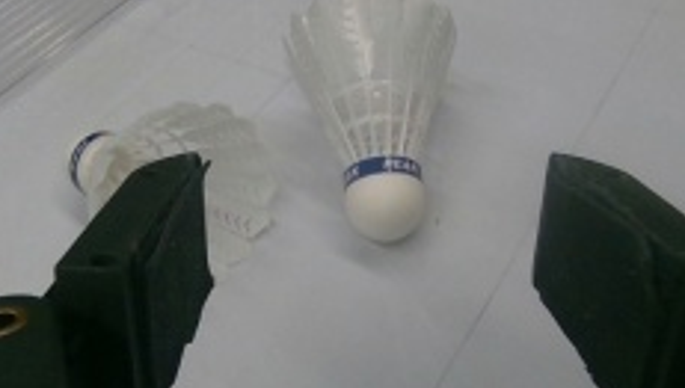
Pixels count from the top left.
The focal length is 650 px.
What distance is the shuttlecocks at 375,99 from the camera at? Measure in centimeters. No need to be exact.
The shuttlecocks at 375,99 sits about 21 centimeters away.
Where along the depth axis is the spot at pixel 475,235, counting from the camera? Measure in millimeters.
It's 212 millimeters away.
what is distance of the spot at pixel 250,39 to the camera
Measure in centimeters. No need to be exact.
Approximately 30 centimeters.
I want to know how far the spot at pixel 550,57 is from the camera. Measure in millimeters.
Close to 265 millimeters.
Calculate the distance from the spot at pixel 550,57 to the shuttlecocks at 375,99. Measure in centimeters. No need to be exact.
It's about 10 centimeters.
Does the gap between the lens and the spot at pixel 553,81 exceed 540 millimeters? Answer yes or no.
no
